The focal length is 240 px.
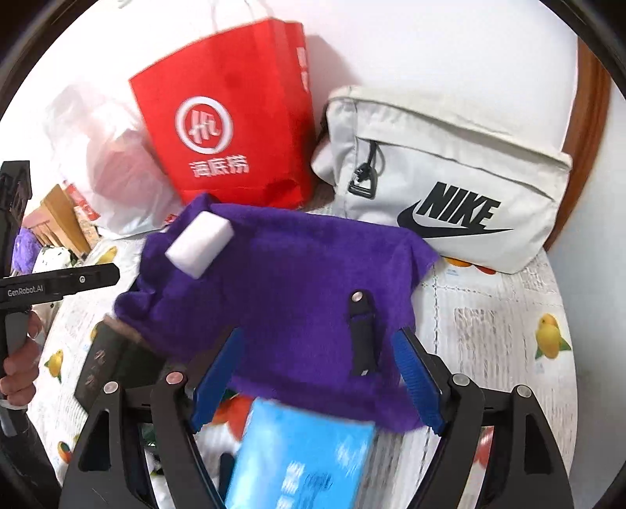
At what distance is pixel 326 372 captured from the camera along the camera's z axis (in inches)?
8.20

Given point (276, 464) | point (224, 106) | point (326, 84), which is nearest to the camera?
point (276, 464)

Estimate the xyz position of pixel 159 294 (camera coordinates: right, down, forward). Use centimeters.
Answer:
(-21.4, 3.8, 27.4)

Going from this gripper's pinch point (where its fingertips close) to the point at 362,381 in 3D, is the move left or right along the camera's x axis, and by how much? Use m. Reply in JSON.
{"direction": "right", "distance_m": 0.039}

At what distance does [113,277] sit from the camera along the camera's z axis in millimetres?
146

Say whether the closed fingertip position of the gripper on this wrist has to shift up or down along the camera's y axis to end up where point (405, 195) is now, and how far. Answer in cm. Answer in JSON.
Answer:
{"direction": "up", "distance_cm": 11.1}

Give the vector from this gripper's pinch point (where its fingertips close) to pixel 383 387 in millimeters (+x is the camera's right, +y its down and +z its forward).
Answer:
(53, 64, 49)

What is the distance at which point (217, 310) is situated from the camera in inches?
10.04

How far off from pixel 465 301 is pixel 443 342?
0.201 ft

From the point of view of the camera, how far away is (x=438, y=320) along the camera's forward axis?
230 millimetres

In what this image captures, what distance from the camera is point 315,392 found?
193mm

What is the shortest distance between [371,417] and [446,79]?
0.427 meters

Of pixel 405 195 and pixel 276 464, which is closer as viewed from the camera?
pixel 276 464

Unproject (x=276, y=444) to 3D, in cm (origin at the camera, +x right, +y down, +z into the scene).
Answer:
(-2.8, 11.8, 12.7)

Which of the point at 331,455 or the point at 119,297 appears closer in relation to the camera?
the point at 331,455

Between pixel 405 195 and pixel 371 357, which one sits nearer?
pixel 371 357

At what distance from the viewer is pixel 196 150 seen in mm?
275

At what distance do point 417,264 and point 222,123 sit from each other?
0.928 feet

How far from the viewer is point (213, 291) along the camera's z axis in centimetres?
27.0

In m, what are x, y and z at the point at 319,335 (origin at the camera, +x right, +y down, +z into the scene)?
(0.001, 0.068, 0.232)

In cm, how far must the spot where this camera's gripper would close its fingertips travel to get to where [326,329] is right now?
11.1

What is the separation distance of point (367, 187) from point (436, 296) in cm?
14.5

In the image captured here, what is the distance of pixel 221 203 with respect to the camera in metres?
0.345

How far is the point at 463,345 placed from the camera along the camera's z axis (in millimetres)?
209

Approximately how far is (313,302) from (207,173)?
239mm

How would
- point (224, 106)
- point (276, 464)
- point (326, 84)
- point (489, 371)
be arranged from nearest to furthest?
point (276, 464) → point (489, 371) → point (224, 106) → point (326, 84)

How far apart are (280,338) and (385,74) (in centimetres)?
37.7
